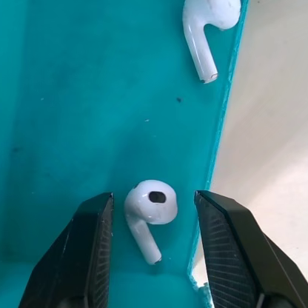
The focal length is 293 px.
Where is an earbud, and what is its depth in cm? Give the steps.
Location: (150, 209)
Edge pixels: (126, 222), (170, 222)
Size in the image = 170 - 126 = 44 px
Physical size ≈ 1.7 cm
Distance from the camera = focal length · physical size / size in the image = 293 · 1.7 / 44 = 11.3 cm
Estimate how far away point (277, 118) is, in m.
0.128
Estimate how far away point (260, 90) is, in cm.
12.3
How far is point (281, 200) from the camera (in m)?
0.139
